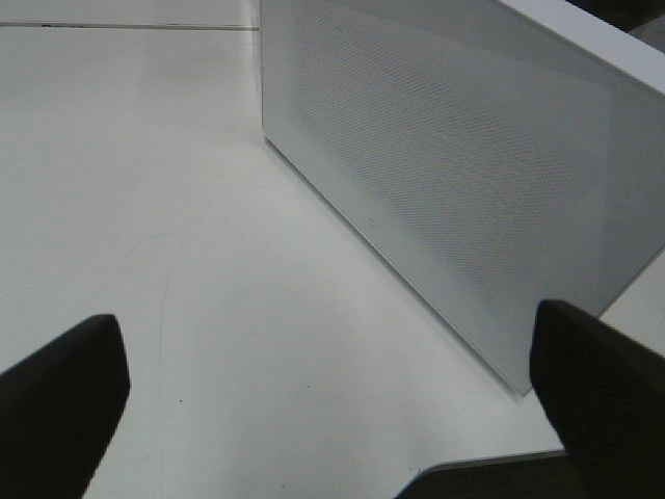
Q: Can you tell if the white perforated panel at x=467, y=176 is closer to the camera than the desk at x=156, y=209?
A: Yes.
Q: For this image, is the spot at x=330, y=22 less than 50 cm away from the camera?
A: Yes.
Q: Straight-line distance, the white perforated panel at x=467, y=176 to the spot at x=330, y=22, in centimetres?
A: Approx. 15 cm.
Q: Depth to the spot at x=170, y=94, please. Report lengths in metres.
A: Approx. 0.59 m.
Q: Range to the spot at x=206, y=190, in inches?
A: Approx. 19 in.
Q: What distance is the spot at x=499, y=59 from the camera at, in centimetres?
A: Approx. 26 cm.
